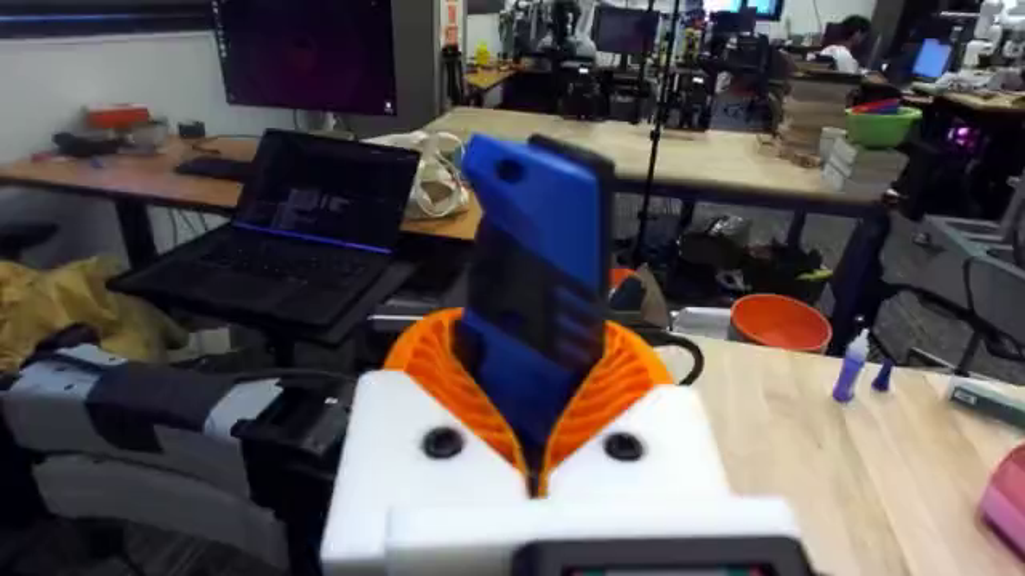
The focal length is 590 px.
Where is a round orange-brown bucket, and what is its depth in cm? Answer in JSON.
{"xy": [774, 320], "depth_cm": 96.2}
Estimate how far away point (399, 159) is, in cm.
101.6
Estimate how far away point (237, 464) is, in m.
0.353
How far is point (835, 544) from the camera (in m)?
0.546
